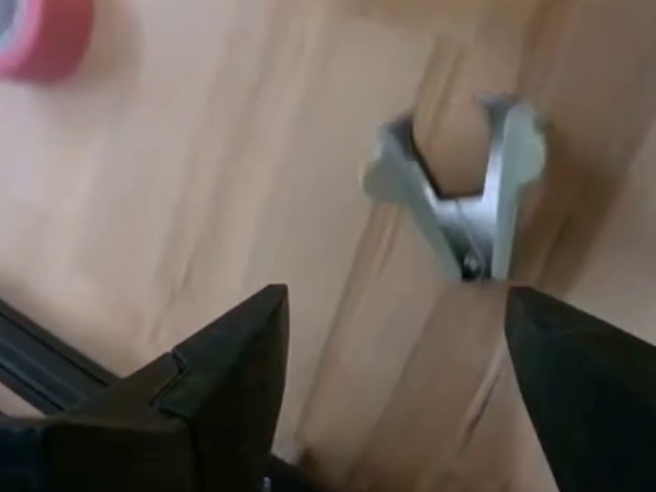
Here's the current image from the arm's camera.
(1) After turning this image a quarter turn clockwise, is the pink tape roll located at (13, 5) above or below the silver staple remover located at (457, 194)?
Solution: Above.
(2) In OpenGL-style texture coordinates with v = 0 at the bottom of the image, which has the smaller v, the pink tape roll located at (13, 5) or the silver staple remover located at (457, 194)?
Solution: The silver staple remover.
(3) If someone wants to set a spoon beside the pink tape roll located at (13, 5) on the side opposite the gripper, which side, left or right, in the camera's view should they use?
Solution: Left.
